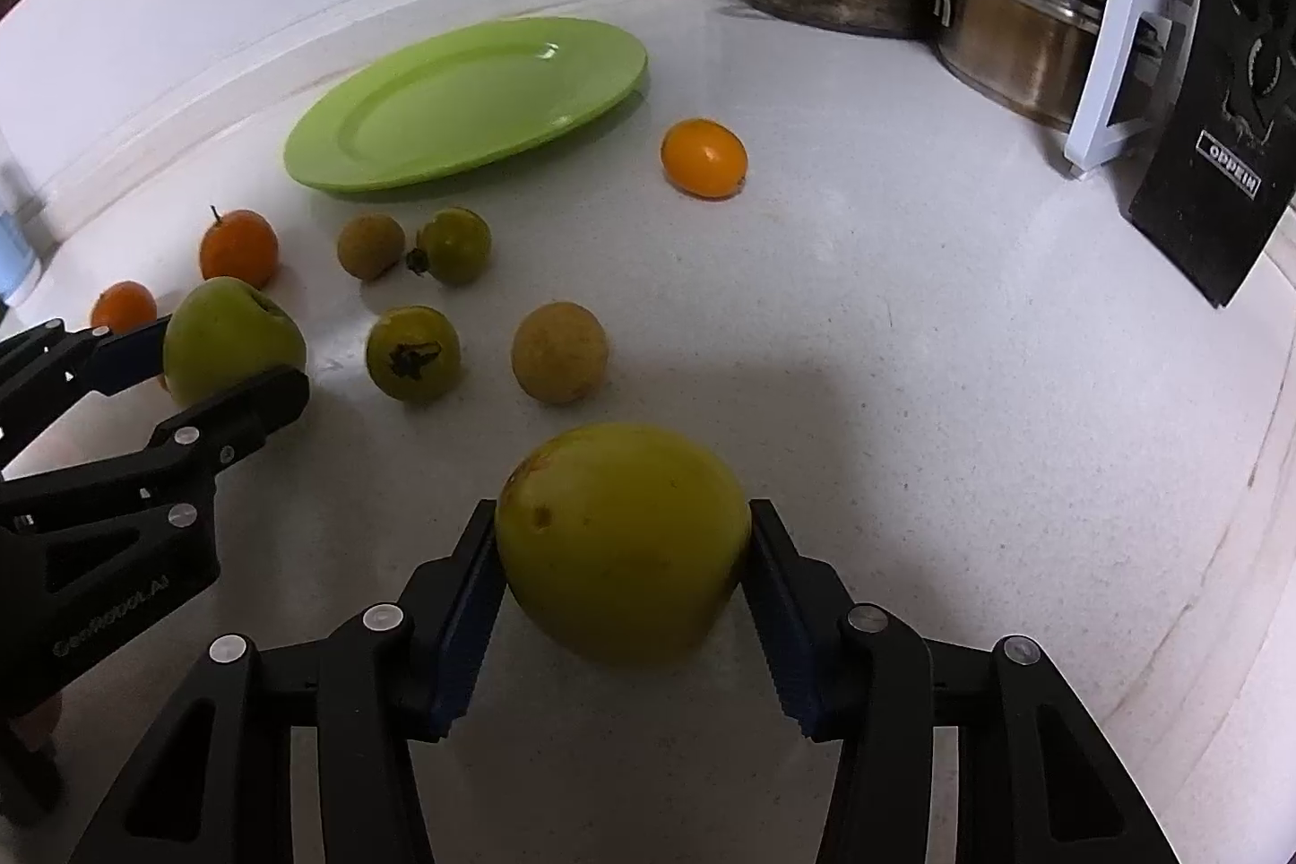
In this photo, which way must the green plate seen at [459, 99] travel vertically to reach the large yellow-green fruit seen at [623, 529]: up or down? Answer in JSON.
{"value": "down"}
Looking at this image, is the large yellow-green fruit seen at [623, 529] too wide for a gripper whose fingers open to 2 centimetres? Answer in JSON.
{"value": true}
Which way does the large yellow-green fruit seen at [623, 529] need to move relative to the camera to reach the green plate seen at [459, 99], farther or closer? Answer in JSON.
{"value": "farther"}
